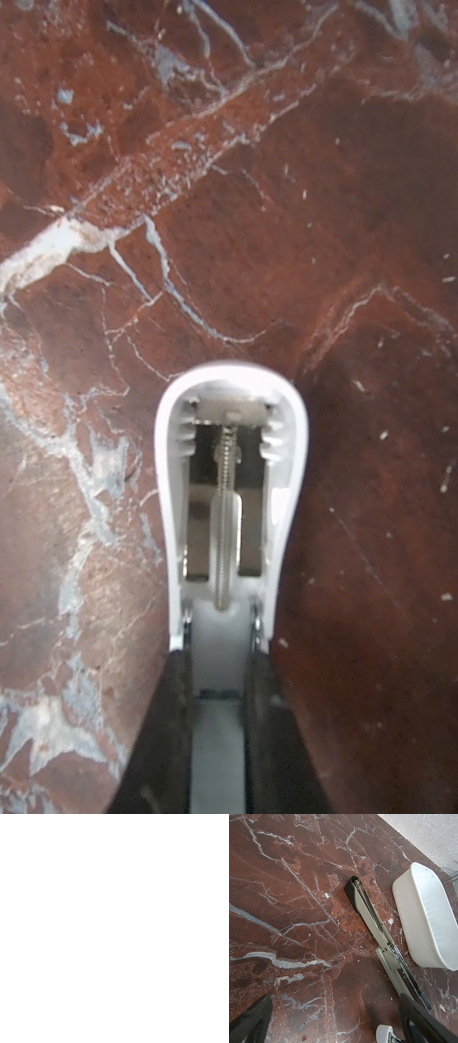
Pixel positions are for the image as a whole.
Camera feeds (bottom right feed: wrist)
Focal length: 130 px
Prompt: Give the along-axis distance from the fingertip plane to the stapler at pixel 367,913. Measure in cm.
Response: 16.6

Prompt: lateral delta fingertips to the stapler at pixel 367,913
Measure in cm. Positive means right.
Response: 6.6

